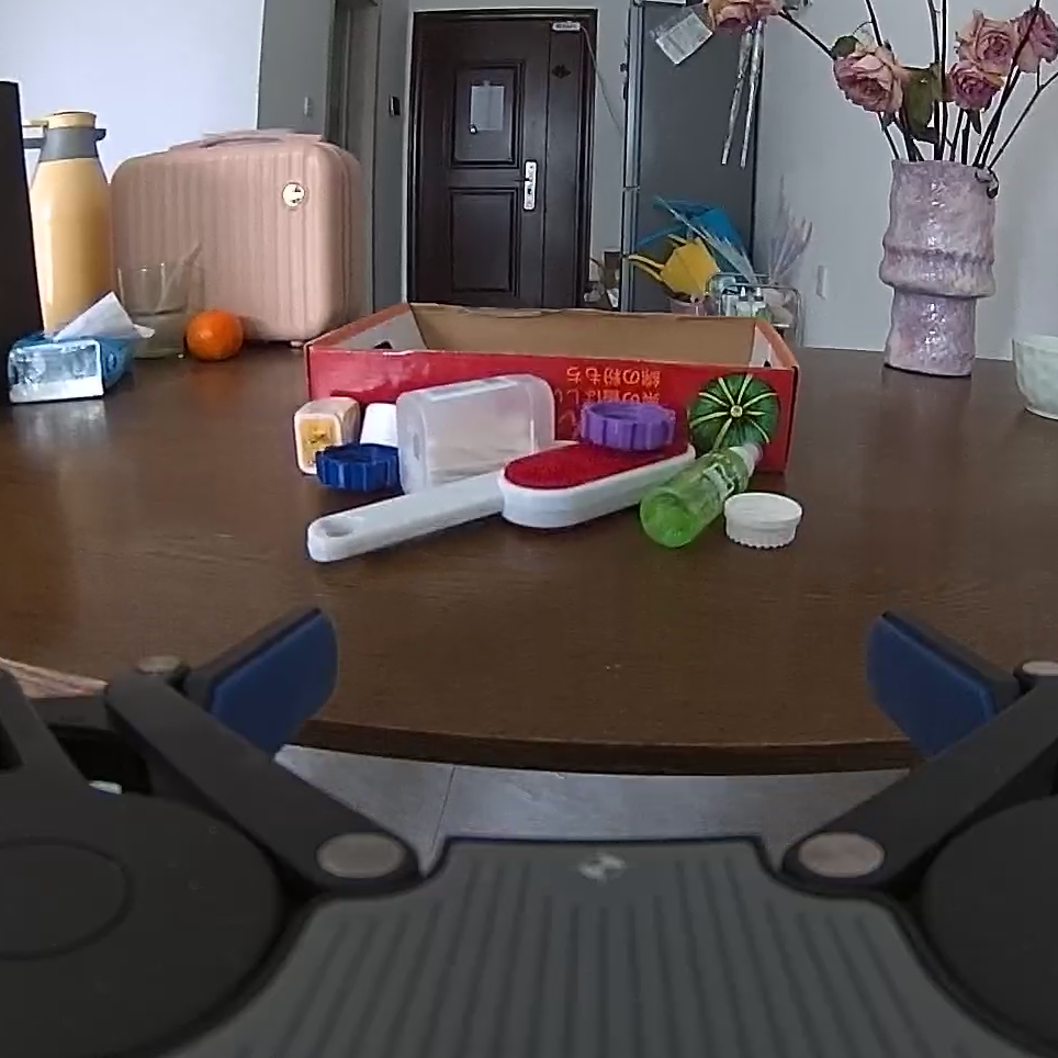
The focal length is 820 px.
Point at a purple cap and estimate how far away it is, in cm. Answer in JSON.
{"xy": [611, 426], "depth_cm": 44.8}
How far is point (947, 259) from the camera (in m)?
0.81
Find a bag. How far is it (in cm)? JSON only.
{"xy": [270, 203], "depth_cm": 82.4}
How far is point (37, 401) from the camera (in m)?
0.62
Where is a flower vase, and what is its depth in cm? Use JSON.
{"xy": [941, 203], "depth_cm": 79.6}
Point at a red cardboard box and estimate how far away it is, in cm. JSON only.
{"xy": [452, 357], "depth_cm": 50.7}
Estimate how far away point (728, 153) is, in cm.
323.8
